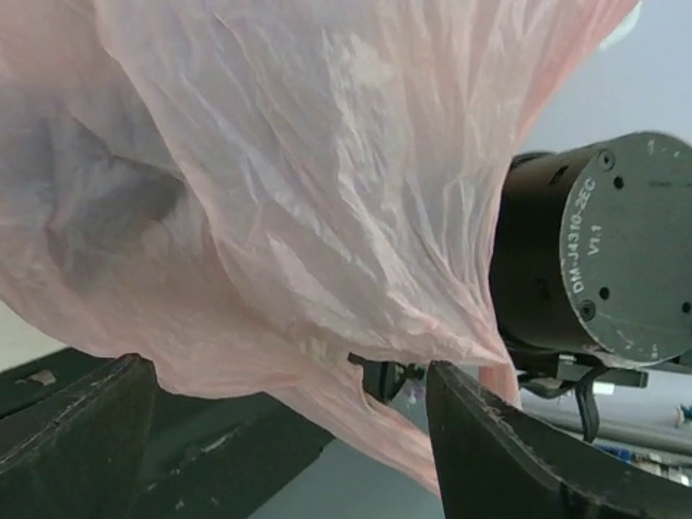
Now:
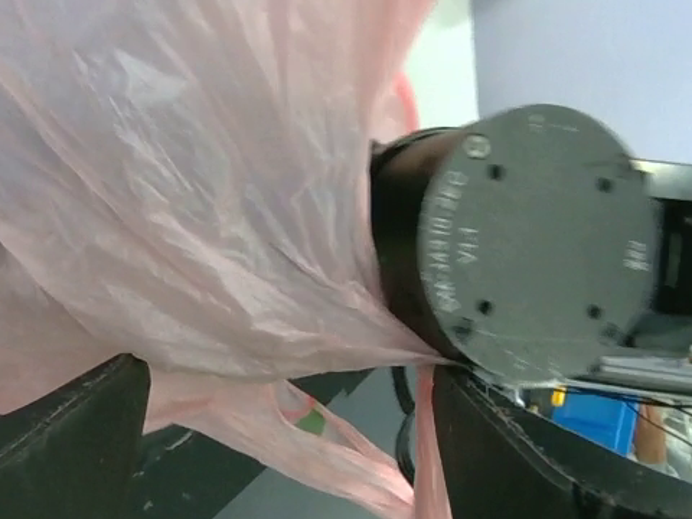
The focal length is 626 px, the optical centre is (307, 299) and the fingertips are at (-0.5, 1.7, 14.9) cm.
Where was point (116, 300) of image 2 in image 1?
[274, 252]
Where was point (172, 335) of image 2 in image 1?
[313, 293]
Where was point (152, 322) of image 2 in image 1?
[298, 277]
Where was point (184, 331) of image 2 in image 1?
[323, 292]
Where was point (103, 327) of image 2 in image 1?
[250, 278]
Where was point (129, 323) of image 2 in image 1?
[281, 275]
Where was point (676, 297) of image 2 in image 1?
out of view
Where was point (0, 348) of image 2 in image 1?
[137, 294]
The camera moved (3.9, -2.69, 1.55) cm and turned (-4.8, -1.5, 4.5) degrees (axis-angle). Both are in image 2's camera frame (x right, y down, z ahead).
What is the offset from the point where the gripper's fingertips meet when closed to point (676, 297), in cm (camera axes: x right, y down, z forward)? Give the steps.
Same point in image 1: out of view, so can't triangulate
Depth by eye: about 21.1 cm
Right of the camera: about 12.6 cm
Down from the camera: about -0.1 cm
Offset = (right, down, depth) - fingertips = (12.6, -0.1, 21.1) - (-0.5, 1.7, 14.9) = (13.1, -1.8, 6.2) cm
Between the fingers? no
